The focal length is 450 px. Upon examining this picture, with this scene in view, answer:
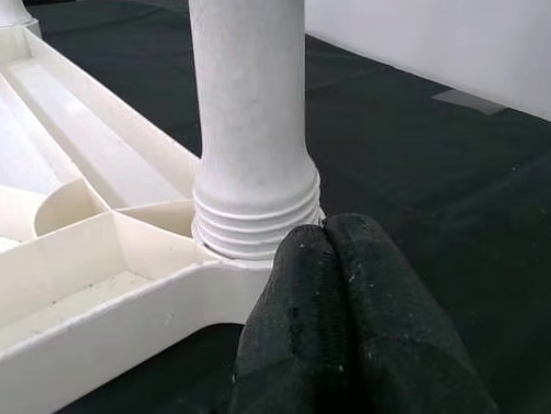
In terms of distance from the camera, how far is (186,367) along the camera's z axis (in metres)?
0.19

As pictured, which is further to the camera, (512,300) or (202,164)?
(512,300)

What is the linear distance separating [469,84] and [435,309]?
49.9cm

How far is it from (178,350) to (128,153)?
0.569 feet

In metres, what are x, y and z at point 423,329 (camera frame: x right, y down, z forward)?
(0.020, 0.017, 0.062)

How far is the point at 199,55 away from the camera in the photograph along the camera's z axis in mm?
146

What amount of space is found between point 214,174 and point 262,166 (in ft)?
0.06

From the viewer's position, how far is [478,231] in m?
0.27

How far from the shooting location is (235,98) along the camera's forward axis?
0.480 ft

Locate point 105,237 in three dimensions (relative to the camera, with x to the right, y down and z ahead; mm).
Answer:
(-75, 14, 205)

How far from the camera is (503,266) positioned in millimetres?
249

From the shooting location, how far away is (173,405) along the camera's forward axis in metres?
0.17

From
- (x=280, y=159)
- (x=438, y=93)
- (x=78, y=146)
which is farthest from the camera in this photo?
(x=438, y=93)

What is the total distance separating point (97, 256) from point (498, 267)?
0.21m

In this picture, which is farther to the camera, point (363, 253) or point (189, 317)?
point (189, 317)

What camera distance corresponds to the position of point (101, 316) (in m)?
0.17

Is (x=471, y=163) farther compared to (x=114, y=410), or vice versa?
(x=471, y=163)

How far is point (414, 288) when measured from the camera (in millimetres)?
69

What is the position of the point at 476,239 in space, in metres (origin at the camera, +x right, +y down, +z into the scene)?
(0.122, 0.020, 0.267)

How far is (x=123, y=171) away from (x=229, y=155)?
16.5 centimetres

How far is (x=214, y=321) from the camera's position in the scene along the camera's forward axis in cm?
19.0

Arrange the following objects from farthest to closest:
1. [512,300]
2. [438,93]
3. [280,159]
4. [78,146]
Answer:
[438,93] > [78,146] > [512,300] > [280,159]

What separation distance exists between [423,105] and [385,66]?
122 millimetres
